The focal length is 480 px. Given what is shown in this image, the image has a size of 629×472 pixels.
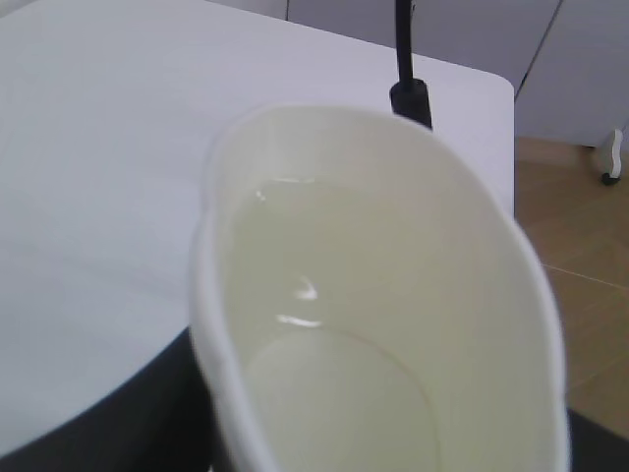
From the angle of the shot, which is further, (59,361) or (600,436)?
(59,361)

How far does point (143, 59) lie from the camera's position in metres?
0.548

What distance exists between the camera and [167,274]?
34.4 cm

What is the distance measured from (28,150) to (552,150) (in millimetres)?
1920

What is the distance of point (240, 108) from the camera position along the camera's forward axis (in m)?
0.504

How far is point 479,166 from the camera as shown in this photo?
48.3 centimetres

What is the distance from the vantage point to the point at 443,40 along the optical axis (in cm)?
160.9

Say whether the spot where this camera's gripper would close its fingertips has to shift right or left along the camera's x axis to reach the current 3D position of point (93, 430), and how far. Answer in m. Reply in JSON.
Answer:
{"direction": "left", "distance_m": 0.034}

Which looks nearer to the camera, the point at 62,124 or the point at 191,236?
the point at 191,236

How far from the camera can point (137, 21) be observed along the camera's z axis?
61.2cm

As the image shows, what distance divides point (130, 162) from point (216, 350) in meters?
0.361

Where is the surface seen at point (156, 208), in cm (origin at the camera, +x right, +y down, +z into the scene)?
(-12.6, -0.9, 38.7)

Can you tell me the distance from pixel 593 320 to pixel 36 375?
1427mm

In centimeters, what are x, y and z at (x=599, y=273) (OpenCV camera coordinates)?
(85.9, 16.3, 147.4)

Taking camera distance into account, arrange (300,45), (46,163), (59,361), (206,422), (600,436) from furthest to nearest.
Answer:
(300,45) → (46,163) → (59,361) → (206,422) → (600,436)

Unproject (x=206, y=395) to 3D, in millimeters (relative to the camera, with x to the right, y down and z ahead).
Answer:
(-20, 33, 92)

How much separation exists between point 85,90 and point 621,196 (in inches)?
72.79

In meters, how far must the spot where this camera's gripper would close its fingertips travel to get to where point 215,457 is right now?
0.035

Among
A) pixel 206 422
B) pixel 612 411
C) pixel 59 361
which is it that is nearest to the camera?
pixel 206 422

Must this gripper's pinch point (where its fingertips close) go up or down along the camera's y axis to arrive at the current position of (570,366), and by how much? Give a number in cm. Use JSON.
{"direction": "down", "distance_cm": 33.9}

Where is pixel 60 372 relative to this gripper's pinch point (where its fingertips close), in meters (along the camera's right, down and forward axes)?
(-0.151, 0.057, 0.165)

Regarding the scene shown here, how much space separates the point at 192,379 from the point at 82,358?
245 millimetres

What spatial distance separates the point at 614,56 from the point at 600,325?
2.947ft

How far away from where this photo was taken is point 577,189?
5.783ft

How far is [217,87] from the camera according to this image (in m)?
0.527

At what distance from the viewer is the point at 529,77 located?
168.8 cm
